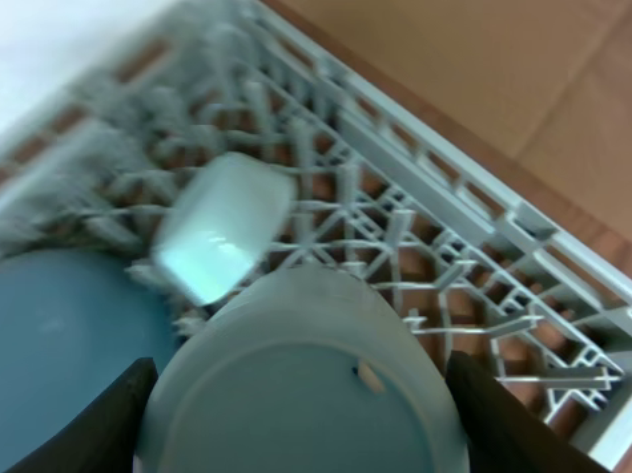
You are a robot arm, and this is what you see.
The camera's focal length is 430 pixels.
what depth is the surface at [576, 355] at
342 mm
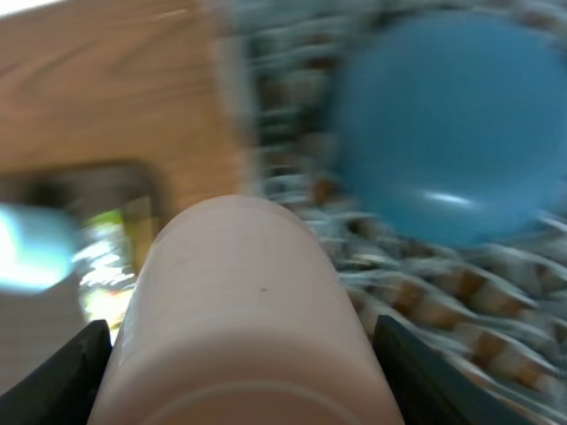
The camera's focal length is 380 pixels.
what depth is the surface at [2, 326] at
346 mm
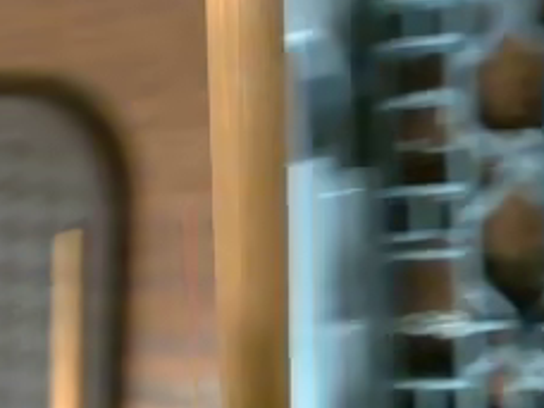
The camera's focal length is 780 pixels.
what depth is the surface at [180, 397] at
304 mm
